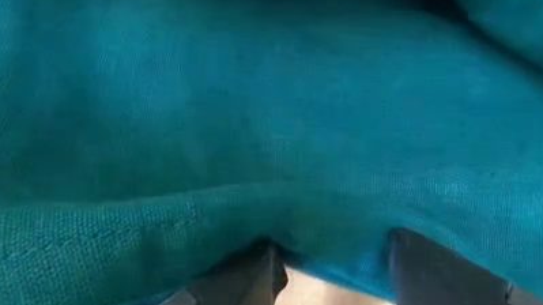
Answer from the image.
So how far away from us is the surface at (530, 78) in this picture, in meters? 0.146 m
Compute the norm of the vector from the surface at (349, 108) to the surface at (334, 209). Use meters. 0.034 m
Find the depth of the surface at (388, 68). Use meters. 0.137 m
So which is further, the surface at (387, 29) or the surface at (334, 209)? the surface at (387, 29)
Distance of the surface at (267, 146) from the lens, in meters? 0.118 m
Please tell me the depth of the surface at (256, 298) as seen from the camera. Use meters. 0.078 m
